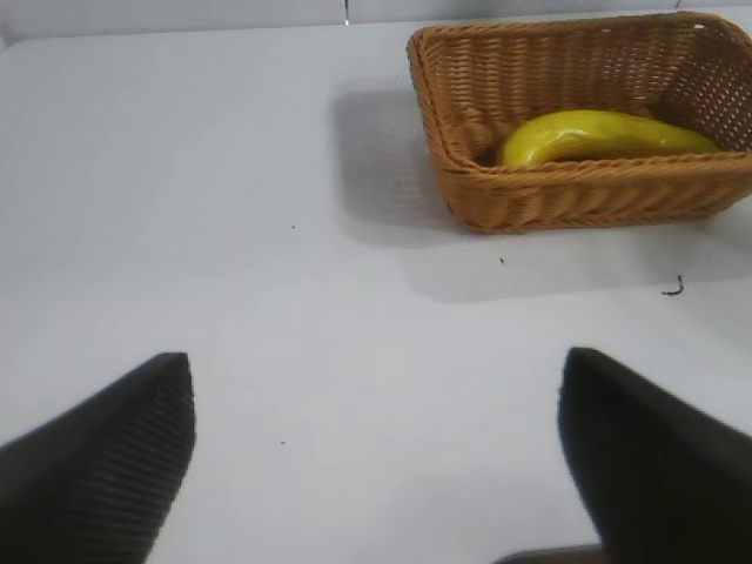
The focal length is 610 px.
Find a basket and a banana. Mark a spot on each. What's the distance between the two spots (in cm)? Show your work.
Basket: at (564, 194), depth ≈ 38.8 cm
Banana: at (599, 132), depth ≈ 44.5 cm
Difference across the image ≈ 6.7 cm
Depth difference = 44.5 - 38.8 = 5.7 cm
Distance = √(difference across the image² + depth difference²) = √(6.7² + 5.7²) = 8.8 cm
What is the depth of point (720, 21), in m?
0.470
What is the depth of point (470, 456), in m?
0.338
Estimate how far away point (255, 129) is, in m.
0.502
